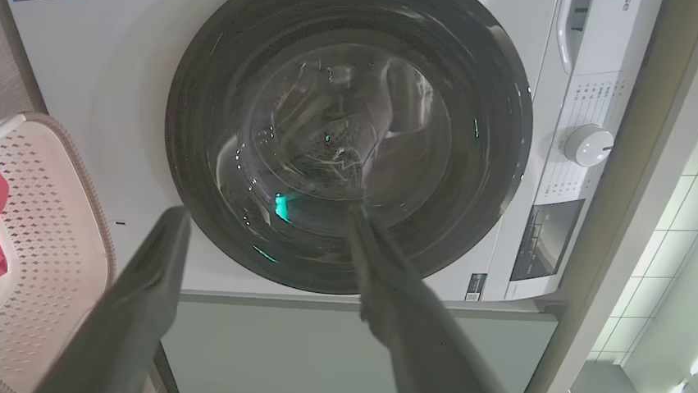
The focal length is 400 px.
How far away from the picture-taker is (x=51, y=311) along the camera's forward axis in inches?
19.30

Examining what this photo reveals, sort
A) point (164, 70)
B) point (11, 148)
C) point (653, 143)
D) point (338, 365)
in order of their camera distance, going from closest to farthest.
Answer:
1. point (11, 148)
2. point (164, 70)
3. point (653, 143)
4. point (338, 365)

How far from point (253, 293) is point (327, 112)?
0.370 meters

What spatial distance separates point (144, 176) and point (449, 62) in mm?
475

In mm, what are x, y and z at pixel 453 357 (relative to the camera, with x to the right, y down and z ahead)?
(16, 26, 70)

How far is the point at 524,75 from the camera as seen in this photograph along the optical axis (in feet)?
1.601

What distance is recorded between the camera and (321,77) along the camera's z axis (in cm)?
54.6

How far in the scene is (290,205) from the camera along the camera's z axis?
25.17 inches

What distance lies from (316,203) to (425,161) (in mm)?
177

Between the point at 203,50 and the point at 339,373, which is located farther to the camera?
the point at 339,373

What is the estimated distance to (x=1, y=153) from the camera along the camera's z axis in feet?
1.394

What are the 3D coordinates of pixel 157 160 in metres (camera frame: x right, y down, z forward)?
(-0.296, -0.055, 0.588)

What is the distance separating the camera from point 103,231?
20.31 inches

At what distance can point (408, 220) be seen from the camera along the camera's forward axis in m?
0.632

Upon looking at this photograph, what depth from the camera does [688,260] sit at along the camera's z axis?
153.0 cm

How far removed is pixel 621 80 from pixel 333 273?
0.456 m

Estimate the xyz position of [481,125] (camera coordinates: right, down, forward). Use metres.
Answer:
(0.164, -0.090, 0.533)

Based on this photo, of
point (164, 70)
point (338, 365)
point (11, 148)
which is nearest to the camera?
point (11, 148)

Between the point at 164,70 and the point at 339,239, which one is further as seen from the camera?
the point at 339,239

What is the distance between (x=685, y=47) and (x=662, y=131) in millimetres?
107

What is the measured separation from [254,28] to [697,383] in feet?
6.100

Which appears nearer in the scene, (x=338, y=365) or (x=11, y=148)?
(x=11, y=148)

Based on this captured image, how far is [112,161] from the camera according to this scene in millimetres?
592
